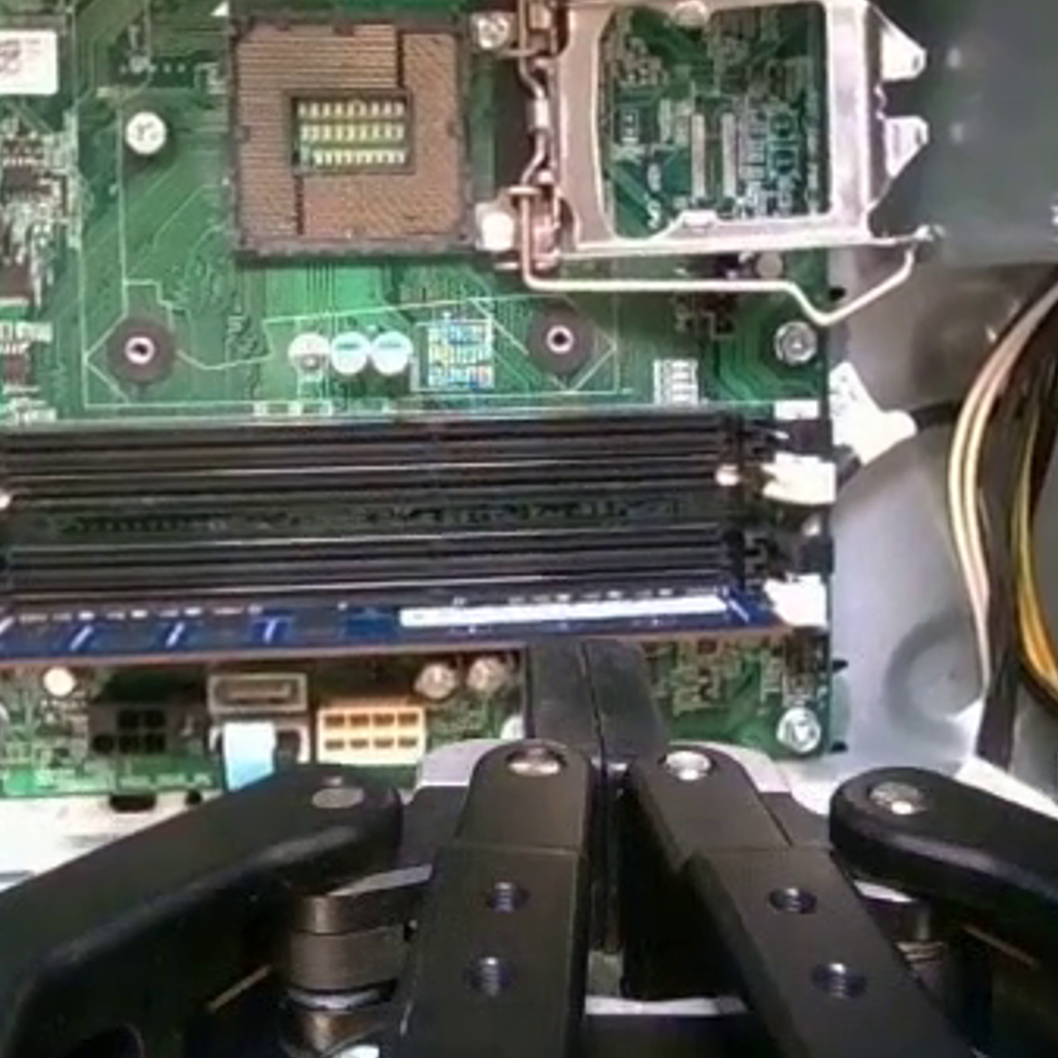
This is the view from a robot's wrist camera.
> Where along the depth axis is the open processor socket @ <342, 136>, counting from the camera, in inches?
It's about 8.6 inches away.
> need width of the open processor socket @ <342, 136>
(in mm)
Roughly 40 millimetres.
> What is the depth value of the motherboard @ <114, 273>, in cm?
The camera is 21.9 centimetres from the motherboard @ <114, 273>.
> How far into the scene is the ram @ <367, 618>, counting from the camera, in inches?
8.3 inches from the camera.
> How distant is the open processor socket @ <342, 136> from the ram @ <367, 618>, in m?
The distance is about 0.084 metres.
